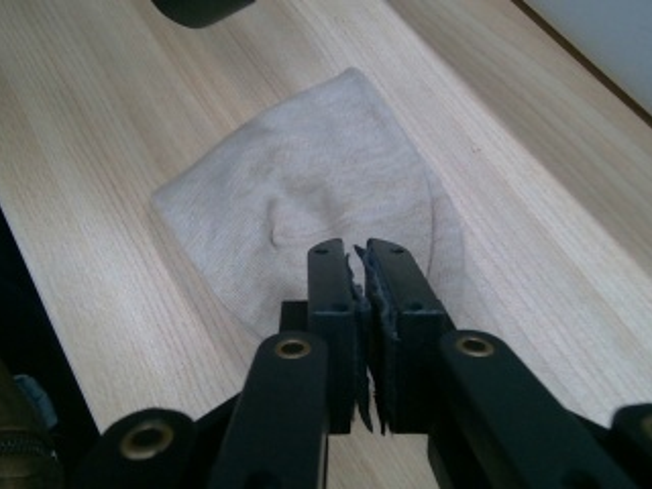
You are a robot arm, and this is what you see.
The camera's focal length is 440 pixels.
<question>For the cloth @ (314, 192) and the surface at (540, 441), how much farther from the camera is the first? Report lengths in centimetres.</question>
<answer>11.0 centimetres</answer>
